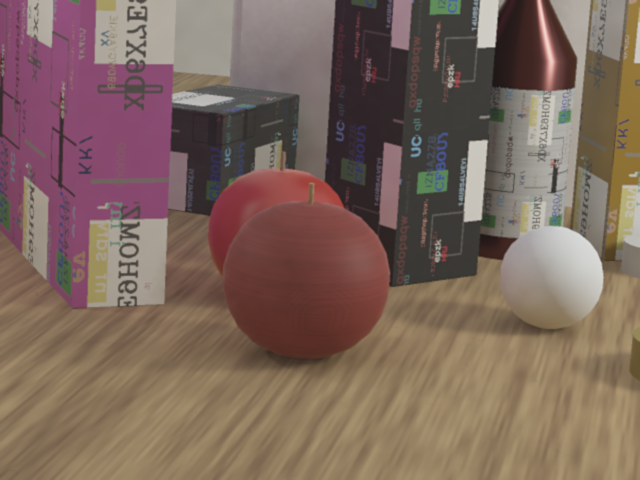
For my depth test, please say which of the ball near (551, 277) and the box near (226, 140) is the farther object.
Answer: The box
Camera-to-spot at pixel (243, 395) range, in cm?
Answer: Around 82.8 cm
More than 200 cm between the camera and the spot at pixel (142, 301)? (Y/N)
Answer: N
